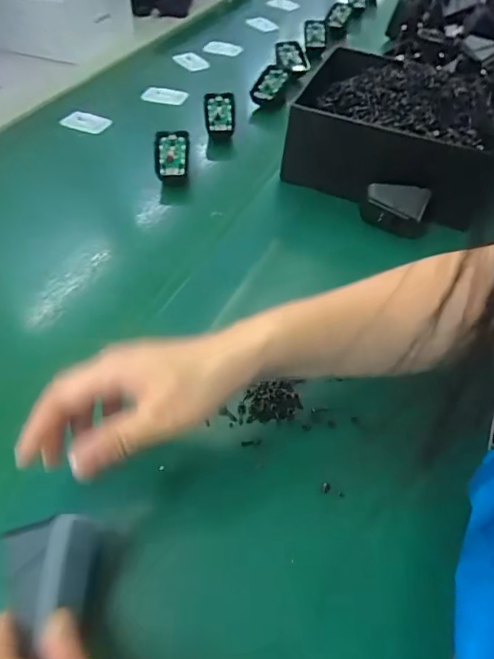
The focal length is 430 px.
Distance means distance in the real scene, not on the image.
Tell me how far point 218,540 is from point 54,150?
0.58 metres

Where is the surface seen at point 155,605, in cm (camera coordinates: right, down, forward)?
(-5.9, 17.9, 25.4)

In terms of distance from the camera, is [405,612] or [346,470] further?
[346,470]

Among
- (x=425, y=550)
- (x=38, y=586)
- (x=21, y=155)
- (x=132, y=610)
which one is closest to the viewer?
(x=38, y=586)

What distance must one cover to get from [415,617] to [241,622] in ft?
0.37

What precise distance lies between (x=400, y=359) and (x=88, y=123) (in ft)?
1.89

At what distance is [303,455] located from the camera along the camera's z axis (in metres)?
0.33

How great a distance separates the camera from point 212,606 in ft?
0.86

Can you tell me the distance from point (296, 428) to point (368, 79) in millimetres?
438

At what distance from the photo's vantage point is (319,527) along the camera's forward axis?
1.004 feet

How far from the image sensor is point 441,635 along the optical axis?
0.824 feet

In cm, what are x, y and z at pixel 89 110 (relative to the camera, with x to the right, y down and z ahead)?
(-23.8, -32.2, 66.8)

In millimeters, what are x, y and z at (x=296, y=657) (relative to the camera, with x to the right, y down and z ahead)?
(31, 203, 243)

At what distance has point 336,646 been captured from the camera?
250 mm

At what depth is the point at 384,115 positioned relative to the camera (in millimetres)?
513

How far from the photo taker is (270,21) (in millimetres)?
1008

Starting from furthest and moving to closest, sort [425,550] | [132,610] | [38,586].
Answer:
[425,550], [132,610], [38,586]

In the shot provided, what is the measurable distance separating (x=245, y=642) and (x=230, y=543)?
6.3cm

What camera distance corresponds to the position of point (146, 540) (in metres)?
0.28

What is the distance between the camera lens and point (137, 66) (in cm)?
75.1

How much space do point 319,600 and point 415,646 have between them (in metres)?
0.06

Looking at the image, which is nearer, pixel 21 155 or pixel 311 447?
pixel 311 447

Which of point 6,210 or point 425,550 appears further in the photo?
point 6,210
